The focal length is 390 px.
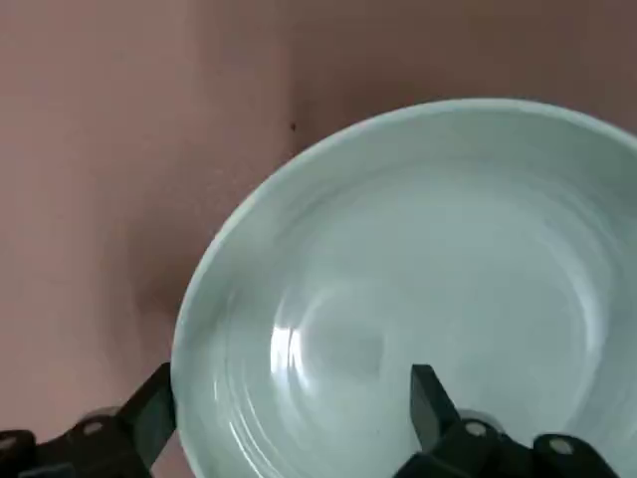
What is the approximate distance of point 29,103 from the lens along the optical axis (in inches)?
5.45

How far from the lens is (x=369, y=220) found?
144 millimetres

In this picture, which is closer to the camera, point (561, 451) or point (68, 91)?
point (561, 451)

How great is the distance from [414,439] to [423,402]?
50 mm

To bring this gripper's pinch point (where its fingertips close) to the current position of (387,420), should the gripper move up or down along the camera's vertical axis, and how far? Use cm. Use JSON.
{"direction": "down", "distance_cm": 2.2}

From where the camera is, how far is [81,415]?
16.8 centimetres

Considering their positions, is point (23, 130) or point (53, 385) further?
point (53, 385)

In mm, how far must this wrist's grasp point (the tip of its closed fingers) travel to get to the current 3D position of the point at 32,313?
112

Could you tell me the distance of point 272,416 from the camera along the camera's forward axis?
15.4 centimetres

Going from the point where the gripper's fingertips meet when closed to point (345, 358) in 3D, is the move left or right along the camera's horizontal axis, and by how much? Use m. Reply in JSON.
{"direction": "right", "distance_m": 0.019}

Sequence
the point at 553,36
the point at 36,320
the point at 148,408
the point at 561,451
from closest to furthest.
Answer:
the point at 561,451
the point at 148,408
the point at 553,36
the point at 36,320

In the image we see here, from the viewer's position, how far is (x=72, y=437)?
93 millimetres

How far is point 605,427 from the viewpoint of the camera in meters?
0.149

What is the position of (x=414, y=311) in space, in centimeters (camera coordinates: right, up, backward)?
(3.7, -2.6, -15.1)

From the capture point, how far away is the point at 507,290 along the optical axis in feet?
0.487

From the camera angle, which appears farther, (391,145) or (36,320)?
(36,320)

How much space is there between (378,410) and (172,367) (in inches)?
3.28

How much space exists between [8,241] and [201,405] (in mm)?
100

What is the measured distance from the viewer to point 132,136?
0.141 metres

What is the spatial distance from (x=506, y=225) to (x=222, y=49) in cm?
12.1

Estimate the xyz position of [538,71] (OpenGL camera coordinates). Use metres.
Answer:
(0.079, 0.063, -0.138)

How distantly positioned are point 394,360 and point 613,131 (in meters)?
0.107

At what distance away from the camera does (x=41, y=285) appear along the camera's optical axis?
0.505 feet

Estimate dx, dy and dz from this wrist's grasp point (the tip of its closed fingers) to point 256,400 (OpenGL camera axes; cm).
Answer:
(-1.7, -1.1, 0.4)

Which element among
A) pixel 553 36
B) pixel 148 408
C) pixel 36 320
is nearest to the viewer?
pixel 148 408

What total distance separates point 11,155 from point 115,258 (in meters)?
0.052

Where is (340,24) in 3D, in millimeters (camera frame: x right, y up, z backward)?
(7, 77, -134)
